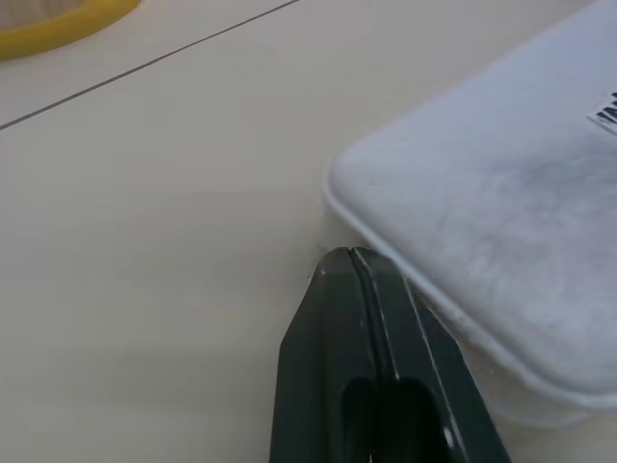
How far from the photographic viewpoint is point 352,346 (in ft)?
0.197

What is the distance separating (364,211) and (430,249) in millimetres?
18

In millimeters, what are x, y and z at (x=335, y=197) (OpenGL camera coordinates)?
(7, 9, -97)

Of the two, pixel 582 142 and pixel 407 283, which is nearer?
pixel 407 283

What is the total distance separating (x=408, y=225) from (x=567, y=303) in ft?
0.112

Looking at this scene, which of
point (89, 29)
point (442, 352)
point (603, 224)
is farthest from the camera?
point (89, 29)

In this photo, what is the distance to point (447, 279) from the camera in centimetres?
7.8

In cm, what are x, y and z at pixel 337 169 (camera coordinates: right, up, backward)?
(0.8, 1.6, -9.9)

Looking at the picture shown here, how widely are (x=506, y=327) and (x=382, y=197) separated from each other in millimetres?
39

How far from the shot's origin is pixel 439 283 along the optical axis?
0.079m

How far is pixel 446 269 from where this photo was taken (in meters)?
0.079

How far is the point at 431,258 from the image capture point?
81 millimetres

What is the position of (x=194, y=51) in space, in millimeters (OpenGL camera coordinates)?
(-64, 102, -213)

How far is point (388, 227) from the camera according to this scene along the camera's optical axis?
0.087 metres

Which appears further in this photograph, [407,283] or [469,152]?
[469,152]

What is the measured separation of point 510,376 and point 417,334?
2.5cm

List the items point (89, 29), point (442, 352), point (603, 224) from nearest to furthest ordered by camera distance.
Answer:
point (442, 352) → point (603, 224) → point (89, 29)

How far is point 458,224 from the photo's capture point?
85mm

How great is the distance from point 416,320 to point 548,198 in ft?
0.165

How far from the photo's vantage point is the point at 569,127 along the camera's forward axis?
0.104 m

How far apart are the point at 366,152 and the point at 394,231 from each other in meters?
0.026

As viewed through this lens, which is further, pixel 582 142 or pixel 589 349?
pixel 582 142

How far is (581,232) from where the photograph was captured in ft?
0.268
